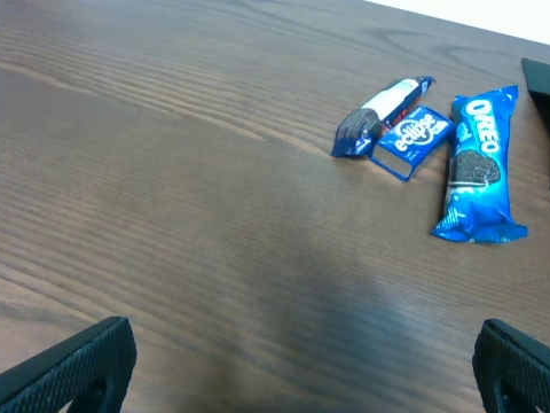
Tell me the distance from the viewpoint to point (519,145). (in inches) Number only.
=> 13.4
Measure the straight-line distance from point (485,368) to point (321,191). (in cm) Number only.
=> 20.7
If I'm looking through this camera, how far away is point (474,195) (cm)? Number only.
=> 24.3
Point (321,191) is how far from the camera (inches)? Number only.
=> 11.3
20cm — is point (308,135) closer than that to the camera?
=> No.
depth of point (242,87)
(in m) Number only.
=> 0.366
